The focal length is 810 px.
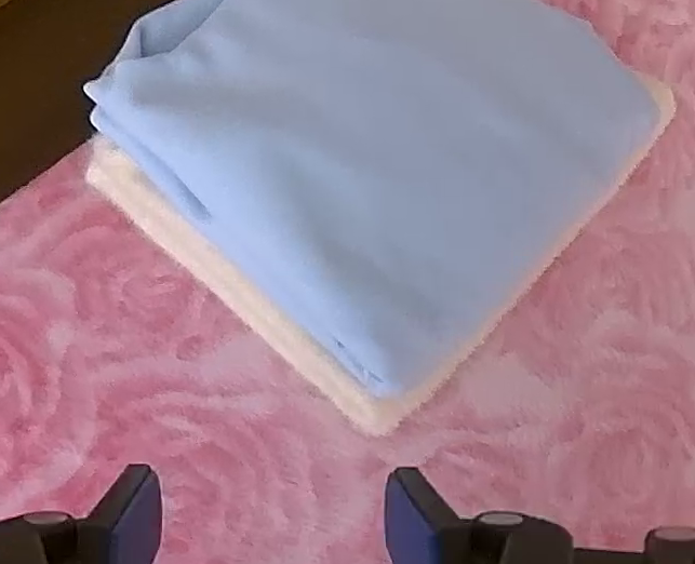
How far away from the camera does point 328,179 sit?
0.391 metres

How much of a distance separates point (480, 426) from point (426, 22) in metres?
0.230

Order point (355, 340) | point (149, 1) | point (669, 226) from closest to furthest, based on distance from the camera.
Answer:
point (355, 340) < point (669, 226) < point (149, 1)

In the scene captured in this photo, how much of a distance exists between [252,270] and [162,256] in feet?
0.264

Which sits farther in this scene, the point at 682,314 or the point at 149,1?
the point at 149,1

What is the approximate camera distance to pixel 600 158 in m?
0.440

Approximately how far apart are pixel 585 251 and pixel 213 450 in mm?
257

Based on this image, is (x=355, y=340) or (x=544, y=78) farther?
(x=544, y=78)

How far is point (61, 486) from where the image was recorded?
0.387m

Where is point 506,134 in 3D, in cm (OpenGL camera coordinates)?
(8.7, 8.0, -42.9)

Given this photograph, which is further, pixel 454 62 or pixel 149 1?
pixel 149 1

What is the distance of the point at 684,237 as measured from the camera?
19.73 inches

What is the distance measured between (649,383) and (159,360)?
28.1 centimetres

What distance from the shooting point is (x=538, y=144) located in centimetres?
43.2

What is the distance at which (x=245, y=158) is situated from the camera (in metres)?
0.386

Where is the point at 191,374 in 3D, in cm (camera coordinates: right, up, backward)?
(-8.3, -4.9, -42.5)

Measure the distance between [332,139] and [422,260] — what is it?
7.6 centimetres

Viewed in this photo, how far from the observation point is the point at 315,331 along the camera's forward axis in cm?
38.8

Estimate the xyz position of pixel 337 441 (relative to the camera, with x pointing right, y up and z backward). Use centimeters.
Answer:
(-0.5, -8.3, -41.9)

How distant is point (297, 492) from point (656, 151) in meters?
0.341

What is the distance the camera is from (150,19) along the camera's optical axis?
1.379 feet

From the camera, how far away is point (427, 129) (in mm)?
417

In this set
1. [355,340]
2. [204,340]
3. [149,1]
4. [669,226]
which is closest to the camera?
[355,340]
